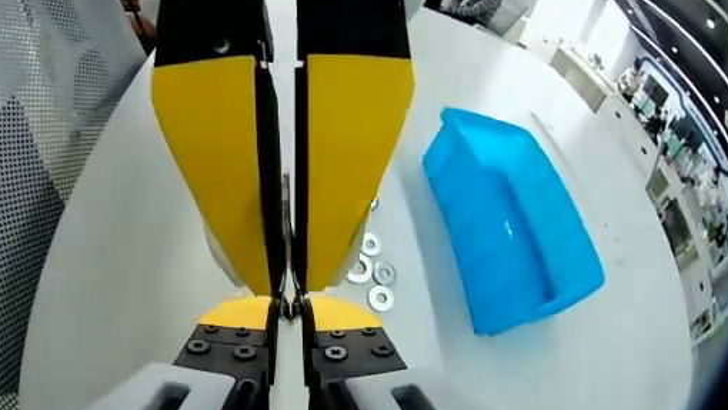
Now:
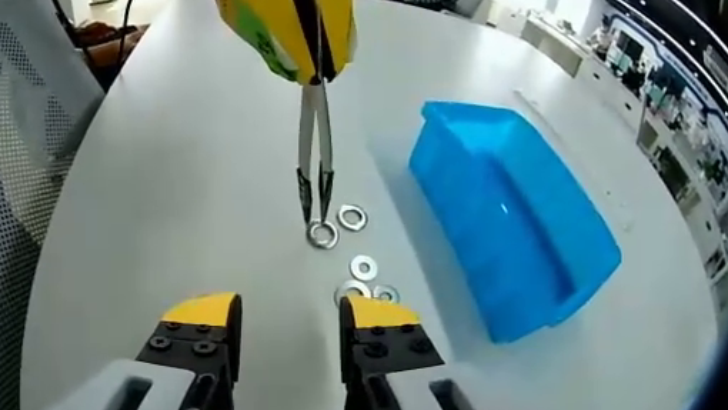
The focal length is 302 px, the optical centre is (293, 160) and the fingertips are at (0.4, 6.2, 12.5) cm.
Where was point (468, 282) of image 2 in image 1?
[461, 274]
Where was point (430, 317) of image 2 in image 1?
[421, 303]
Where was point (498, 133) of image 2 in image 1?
[508, 148]
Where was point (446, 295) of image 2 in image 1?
[439, 282]
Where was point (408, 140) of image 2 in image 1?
[425, 140]
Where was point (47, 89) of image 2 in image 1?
[93, 44]
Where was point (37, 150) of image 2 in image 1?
[69, 106]
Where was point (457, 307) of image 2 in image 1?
[448, 295]
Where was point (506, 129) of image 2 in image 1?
[516, 145]
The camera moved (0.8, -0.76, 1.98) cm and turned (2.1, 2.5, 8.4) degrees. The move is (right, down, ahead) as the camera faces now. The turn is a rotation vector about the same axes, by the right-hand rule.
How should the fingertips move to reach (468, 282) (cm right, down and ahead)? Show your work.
Same point in image 1: (461, 274)
Lens distortion: too large to triangulate
Estimated depth ≈ 15.2 cm
Right of the camera ≈ 10.8 cm
Down from the camera ≈ 7.5 cm
Offset = (right, down, depth) - fingertips = (10.8, 7.5, 15.2) - (0.4, 6.2, 12.5) = (10.4, 1.3, 2.7) cm
Between the fingers? no
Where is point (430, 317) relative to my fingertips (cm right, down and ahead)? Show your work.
Same point in image 1: (421, 303)
Lens distortion: too large to triangulate
Estimated depth ≈ 13.6 cm
Right of the camera ≈ 7.5 cm
Down from the camera ≈ 8.5 cm
Offset = (right, down, depth) - fingertips = (7.5, 8.5, 13.6) - (0.4, 6.2, 12.5) = (7.1, 2.3, 1.1) cm
Between the fingers? no
